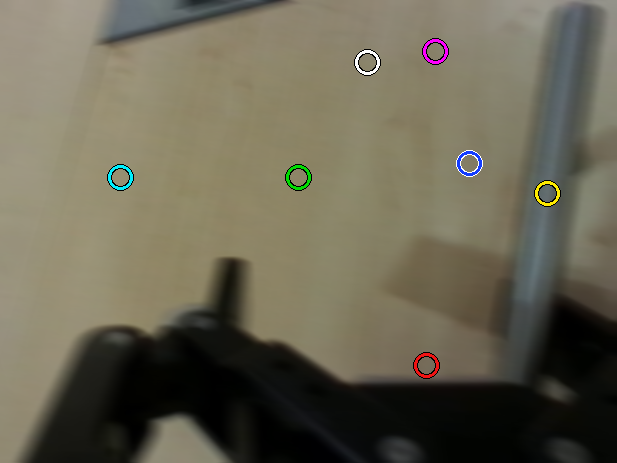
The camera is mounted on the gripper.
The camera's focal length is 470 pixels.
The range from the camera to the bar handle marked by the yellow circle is 132mm.
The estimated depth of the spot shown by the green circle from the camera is 227mm.
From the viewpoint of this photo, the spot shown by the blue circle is 184mm away.
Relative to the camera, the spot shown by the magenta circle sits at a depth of 204mm.
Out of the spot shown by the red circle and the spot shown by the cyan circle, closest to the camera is the spot shown by the red circle.
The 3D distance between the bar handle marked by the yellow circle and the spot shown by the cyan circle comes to 261mm.
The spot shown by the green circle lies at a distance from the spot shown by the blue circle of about 79mm.
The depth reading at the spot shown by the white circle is 222mm.
